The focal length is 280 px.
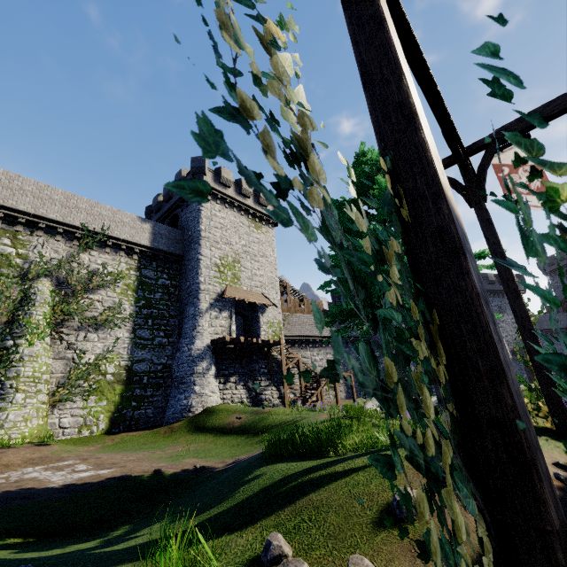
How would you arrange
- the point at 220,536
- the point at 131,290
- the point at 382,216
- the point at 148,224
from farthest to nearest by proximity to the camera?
the point at 148,224, the point at 131,290, the point at 382,216, the point at 220,536

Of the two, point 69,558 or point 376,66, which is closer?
point 376,66

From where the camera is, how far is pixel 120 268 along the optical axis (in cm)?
2194

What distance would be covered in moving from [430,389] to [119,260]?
24.9 m

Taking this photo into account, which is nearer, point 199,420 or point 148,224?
point 199,420

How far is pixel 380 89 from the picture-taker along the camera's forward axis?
5.95 ft

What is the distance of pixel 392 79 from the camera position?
1763mm

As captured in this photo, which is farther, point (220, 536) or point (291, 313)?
point (291, 313)

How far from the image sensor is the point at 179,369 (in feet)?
68.4

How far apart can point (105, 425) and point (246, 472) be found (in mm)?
17436

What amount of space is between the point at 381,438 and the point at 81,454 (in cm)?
1474

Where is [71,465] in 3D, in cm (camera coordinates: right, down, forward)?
(-796, 683, 1063)

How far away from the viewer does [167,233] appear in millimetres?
25375

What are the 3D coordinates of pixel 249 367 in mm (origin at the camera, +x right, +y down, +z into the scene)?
(-3000, 7364, 24938)

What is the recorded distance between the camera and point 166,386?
21844 millimetres

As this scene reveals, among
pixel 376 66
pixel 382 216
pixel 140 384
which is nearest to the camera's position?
pixel 376 66

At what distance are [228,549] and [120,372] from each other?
67.2 feet

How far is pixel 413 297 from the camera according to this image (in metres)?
1.32

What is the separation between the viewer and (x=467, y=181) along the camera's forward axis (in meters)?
6.87

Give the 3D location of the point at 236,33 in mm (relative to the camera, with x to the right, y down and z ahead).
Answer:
(-147, -774, 876)

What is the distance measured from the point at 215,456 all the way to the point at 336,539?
34.9ft

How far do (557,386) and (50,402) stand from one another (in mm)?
22465

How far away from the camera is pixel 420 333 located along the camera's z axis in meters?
1.08
